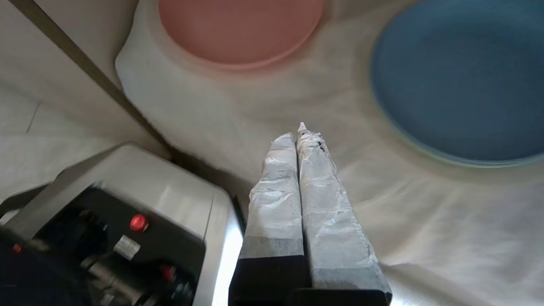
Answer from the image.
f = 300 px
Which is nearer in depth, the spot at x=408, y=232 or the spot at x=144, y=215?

Pretty sure it's the spot at x=408, y=232.

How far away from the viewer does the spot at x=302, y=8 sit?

14.0 inches.

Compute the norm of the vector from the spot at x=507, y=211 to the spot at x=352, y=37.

Around 9.4 inches.

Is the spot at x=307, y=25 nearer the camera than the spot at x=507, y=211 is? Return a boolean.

False

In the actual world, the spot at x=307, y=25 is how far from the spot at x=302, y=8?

Roughly 1.0 inches.

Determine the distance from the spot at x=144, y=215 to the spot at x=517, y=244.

Looks like 21.0 inches.

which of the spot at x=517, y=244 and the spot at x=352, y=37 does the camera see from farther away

The more distant is the spot at x=352, y=37.

